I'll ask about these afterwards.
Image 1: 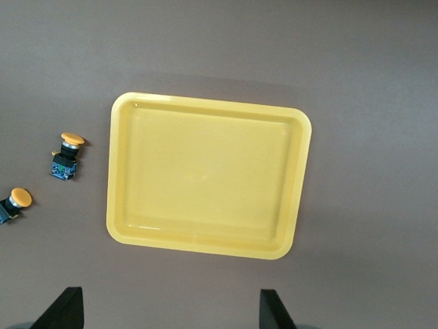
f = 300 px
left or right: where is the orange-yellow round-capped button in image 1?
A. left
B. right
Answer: A
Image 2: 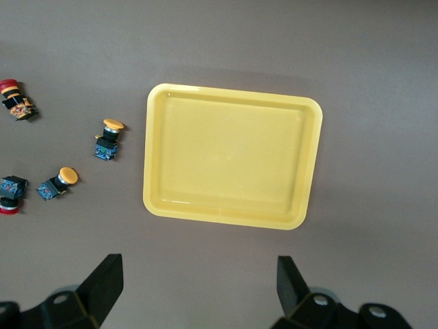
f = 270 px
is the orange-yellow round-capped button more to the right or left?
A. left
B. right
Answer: A
